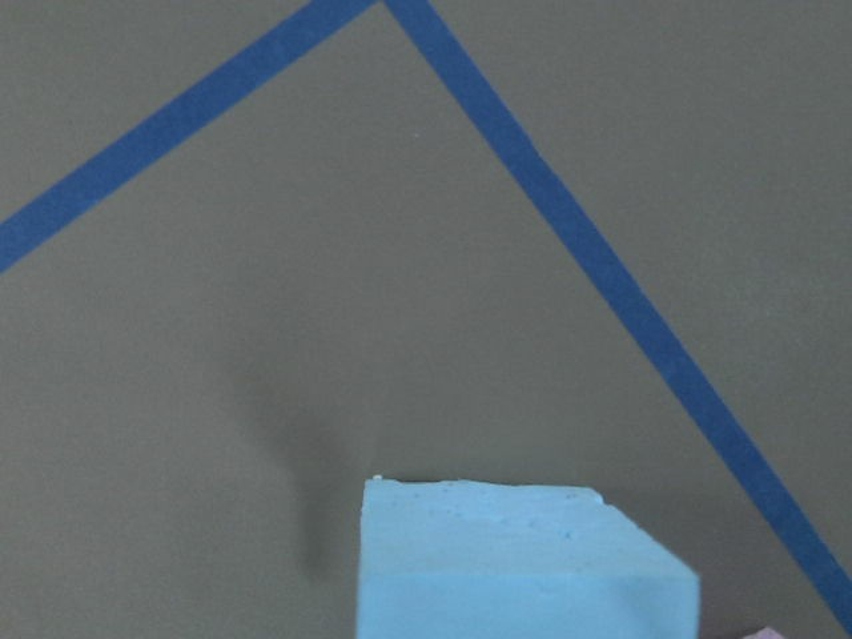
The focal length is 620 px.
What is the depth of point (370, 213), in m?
0.164
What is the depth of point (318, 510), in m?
0.164
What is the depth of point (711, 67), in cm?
17.2
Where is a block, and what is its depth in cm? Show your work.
Position in the image: (469, 559)
Edges: (361, 558), (676, 558)
Size in the image = 676 - 361 = 315 px
Physical size ≈ 6.0 cm
Distance from the camera = focal length · physical size / size in the image = 620 · 6.0 / 315 = 11.8 cm
